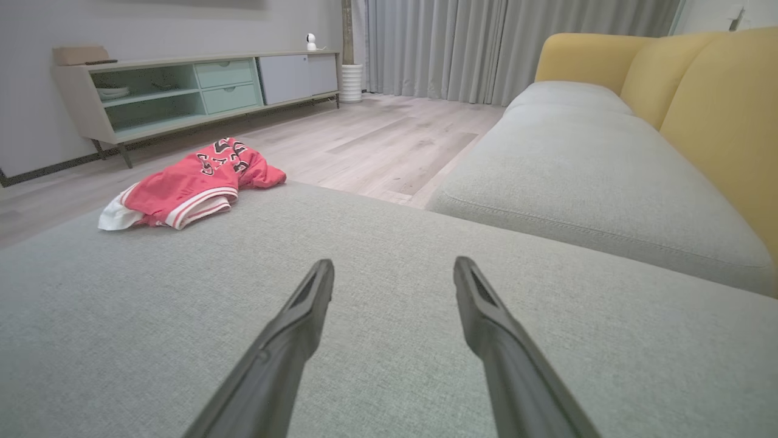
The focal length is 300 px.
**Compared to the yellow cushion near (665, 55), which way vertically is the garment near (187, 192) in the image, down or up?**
Down.

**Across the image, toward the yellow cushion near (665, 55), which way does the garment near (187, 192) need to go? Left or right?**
Right.

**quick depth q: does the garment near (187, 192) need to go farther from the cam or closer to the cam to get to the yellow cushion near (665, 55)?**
Farther.

